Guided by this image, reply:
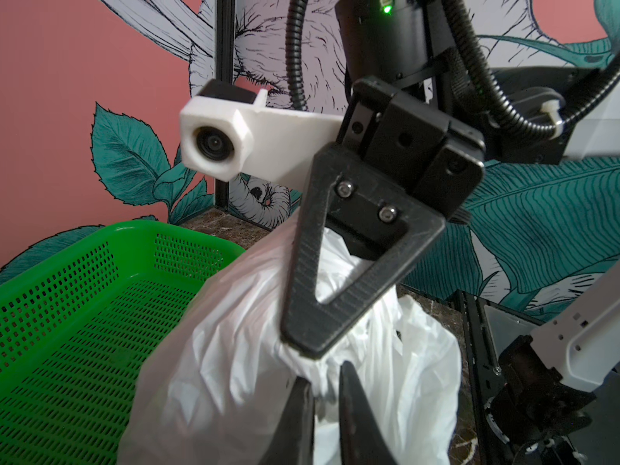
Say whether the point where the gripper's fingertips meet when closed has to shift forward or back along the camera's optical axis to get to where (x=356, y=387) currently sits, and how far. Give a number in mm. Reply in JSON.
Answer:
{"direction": "back", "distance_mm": 17}

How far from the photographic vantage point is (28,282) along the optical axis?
0.35 metres

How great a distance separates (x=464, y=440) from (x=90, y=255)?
62.3cm

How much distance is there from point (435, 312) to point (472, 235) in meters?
0.19

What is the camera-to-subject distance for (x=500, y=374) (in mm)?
462

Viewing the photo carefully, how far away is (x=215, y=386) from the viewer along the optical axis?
0.302ft

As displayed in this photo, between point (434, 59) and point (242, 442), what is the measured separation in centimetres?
19.7

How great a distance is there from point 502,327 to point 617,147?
546 millimetres

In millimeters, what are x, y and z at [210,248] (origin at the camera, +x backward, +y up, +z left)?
(-497, -28, 183)

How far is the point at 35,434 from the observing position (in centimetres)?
30.8

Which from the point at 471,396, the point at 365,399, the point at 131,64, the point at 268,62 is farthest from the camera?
the point at 268,62

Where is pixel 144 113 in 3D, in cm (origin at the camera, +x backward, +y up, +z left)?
(-55.0, 23.1, 34.0)

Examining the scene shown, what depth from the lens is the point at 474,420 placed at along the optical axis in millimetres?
398

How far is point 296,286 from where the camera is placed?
0.293 ft

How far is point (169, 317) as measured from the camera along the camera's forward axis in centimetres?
45.4

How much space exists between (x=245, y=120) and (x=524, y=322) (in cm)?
75.8

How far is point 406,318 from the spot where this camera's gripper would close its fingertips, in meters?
0.04

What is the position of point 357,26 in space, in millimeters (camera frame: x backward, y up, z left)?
(-145, 110, -27)

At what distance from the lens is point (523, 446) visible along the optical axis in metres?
0.35

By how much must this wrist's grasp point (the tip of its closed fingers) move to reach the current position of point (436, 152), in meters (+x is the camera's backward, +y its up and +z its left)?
(-0.008, 0.079, -0.047)

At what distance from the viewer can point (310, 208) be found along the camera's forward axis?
105 mm

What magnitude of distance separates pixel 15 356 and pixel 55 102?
1.123 feet

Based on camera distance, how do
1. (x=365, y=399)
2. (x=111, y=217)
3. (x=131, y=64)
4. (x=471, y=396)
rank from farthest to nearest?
1. (x=111, y=217)
2. (x=131, y=64)
3. (x=471, y=396)
4. (x=365, y=399)

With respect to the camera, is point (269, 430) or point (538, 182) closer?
point (269, 430)

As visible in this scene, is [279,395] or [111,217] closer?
[279,395]

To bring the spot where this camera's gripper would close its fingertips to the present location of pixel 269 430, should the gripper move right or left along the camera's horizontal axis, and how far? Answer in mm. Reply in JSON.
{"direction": "left", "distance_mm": 18}

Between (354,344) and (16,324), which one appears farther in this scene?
(16,324)
